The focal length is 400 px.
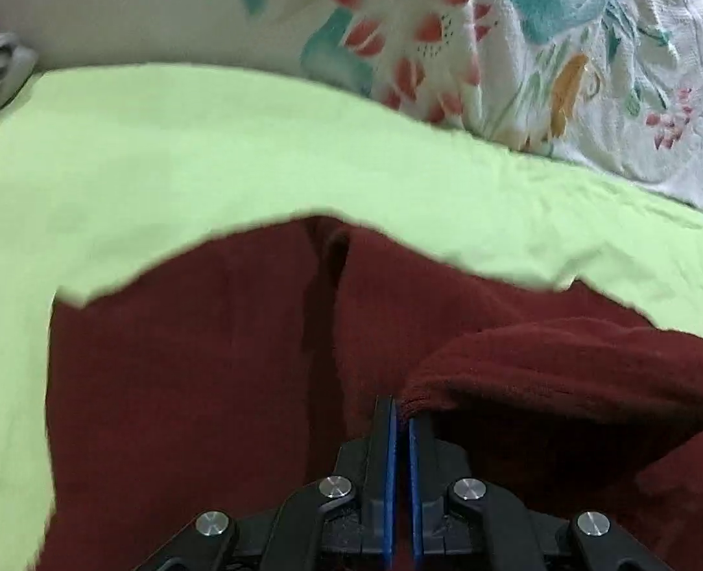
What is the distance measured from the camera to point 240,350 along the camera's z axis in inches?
6.93

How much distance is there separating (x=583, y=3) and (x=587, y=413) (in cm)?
49.1

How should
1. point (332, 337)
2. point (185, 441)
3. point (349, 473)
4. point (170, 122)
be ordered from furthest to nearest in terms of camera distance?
point (170, 122)
point (332, 337)
point (185, 441)
point (349, 473)

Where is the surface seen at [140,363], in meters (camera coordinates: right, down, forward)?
(-0.093, 0.032, 0.156)

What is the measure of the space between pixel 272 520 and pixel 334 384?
0.340 feet

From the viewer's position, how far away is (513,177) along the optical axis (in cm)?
40.1

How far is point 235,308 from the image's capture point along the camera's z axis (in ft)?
0.635

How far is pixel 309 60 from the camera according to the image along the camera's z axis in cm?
35.3

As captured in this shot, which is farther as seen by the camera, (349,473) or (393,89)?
(393,89)

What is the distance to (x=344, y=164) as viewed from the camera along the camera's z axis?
1.040 feet

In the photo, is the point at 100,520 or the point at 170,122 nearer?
the point at 100,520

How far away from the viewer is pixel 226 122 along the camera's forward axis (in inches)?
11.95

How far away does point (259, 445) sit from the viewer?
0.148 metres

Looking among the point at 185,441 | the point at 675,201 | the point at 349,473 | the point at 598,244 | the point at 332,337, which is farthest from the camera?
the point at 675,201

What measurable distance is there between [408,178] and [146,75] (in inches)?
10.53

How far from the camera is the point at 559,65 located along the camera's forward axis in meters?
0.381

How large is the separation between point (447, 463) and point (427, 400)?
32 millimetres

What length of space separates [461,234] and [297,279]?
16.0 centimetres

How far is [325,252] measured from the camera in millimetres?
225

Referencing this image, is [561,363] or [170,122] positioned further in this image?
[170,122]

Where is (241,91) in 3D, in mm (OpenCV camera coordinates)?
(-103, -175, 326)

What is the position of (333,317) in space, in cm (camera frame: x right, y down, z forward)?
(-0.9, 1.6, 19.9)

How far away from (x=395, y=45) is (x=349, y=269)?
27.7cm
